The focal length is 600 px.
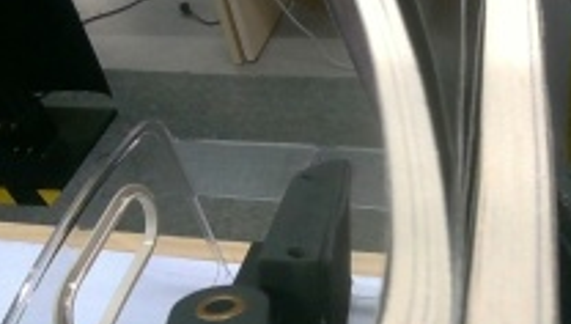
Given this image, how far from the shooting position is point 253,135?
1556 mm

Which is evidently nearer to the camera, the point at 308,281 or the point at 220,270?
the point at 308,281

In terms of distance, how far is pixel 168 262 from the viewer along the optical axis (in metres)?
0.424

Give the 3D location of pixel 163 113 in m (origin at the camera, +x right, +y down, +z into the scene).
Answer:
(-0.319, -0.129, 1.691)

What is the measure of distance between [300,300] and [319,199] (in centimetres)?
2.0

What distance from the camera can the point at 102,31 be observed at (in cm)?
207.4

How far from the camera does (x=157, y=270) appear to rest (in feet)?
1.383

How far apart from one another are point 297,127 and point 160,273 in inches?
45.21

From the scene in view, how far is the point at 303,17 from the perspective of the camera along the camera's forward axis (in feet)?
6.326

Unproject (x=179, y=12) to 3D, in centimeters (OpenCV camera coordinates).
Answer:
(-34.0, -50.0, 208.3)

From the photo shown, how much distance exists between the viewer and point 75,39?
1.435m

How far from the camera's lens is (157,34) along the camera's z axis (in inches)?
78.97

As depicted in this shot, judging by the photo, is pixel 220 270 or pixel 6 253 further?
pixel 6 253

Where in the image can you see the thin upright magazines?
[448, 155]

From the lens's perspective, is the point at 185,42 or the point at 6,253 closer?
the point at 6,253

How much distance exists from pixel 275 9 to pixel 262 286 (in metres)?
1.877

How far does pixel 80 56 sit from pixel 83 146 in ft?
0.784

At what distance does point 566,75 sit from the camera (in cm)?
17.2
